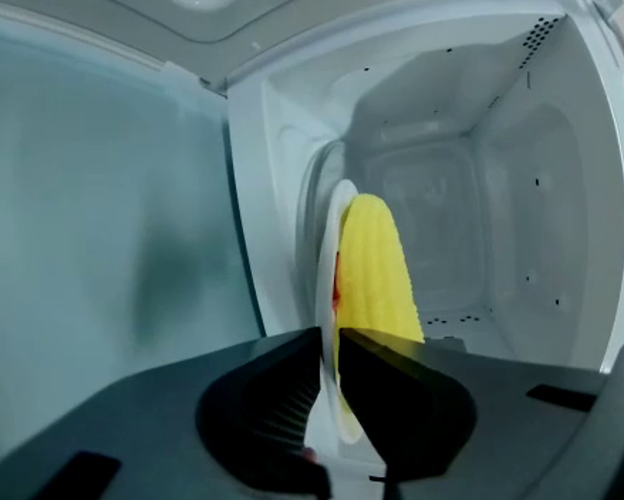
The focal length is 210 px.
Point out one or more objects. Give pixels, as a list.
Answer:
- white plate [329, 254]

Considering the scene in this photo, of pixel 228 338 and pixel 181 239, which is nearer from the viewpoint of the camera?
pixel 181 239

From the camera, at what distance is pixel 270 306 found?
12.9 centimetres

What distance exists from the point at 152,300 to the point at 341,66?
0.533ft

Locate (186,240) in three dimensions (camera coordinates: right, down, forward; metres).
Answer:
(-0.069, -0.004, 0.111)

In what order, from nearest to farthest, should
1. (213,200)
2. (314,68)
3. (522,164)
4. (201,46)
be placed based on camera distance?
(201,46) → (314,68) → (213,200) → (522,164)

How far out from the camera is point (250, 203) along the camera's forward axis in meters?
0.120

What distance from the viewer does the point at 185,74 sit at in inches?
3.47

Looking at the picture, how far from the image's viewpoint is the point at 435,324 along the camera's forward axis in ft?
0.987

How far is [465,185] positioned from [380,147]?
5.54 inches

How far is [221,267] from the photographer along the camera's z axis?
0.130 metres

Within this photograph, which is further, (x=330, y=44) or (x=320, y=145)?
(x=320, y=145)

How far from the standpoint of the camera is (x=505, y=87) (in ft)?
0.357

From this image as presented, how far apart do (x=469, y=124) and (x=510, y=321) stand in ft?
0.893

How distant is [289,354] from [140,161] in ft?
0.367

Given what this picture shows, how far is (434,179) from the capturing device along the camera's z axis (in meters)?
0.275

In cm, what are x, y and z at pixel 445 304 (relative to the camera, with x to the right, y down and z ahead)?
(21.8, 9.5, 31.3)

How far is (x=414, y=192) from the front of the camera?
0.292 meters
